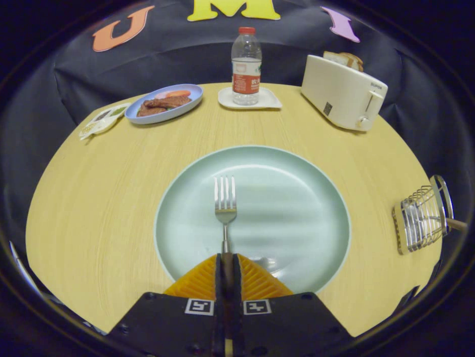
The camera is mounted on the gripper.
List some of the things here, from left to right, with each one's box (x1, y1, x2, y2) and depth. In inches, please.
- blue plate: [125, 84, 203, 124]; 13.7 in
- cooked meat: [137, 105, 167, 117]; 11.7 in
- cooked meat: [143, 96, 190, 108]; 11.8 in
- light green plate: [154, 146, 351, 293]; 6.5 in

